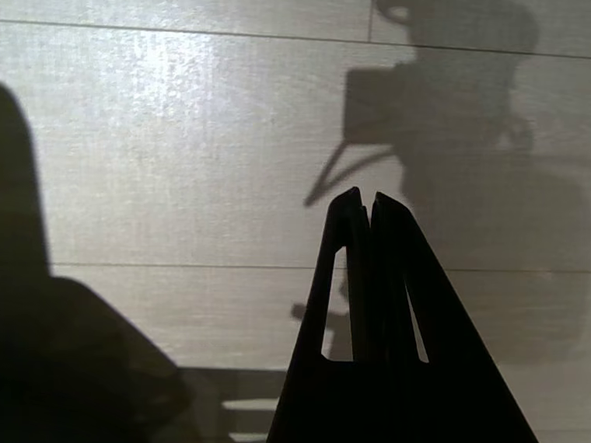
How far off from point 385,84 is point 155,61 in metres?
0.176

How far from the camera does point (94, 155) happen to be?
0.410 metres

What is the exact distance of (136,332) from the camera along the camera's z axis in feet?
1.541

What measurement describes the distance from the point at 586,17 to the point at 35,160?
448mm

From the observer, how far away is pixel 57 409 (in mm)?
497

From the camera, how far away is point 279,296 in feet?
1.502

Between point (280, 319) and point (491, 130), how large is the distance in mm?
250

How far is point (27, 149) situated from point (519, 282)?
44.0 centimetres

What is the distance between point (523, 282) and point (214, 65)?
336 mm

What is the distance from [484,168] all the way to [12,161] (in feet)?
1.264

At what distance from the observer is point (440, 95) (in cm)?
39.5

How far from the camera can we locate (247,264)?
446mm

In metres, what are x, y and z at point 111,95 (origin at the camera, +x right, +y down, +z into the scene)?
(-0.140, -0.096, 0.393)

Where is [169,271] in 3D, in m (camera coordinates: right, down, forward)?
(-0.110, 0.044, 0.448)

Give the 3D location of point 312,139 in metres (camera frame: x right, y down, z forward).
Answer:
(0.014, -0.066, 0.406)

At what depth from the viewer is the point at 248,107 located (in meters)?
0.397

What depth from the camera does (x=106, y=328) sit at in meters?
0.468

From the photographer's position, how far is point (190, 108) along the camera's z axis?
397mm
